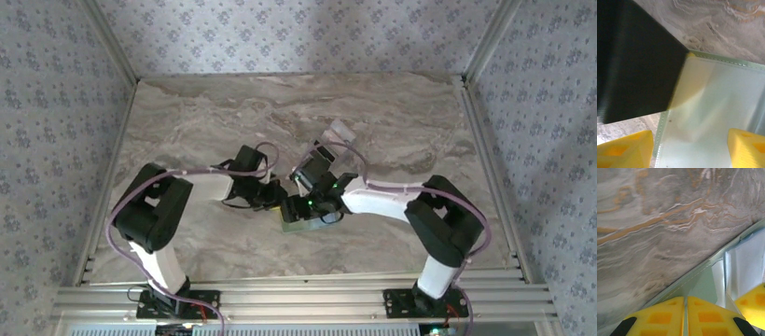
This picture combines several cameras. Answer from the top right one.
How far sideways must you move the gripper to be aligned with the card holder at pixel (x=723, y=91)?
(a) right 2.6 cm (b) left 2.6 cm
a
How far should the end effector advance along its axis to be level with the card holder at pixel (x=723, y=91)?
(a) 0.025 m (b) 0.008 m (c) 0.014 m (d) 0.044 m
a
